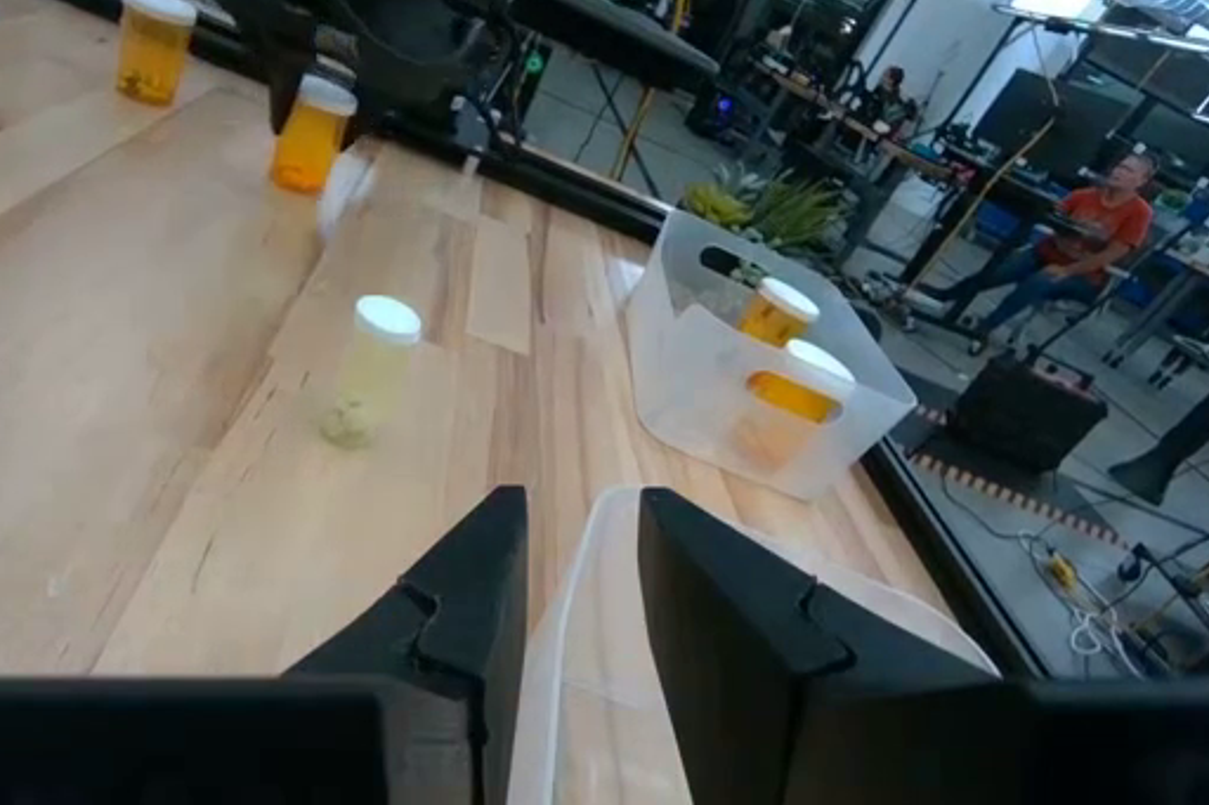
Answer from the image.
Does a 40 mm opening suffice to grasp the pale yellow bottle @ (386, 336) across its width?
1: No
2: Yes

2

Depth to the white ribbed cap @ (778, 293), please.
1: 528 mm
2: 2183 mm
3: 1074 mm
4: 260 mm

1

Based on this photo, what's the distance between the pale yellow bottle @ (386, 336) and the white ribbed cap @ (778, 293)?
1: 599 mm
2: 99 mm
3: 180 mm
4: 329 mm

4

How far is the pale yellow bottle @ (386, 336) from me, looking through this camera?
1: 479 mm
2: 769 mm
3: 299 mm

3

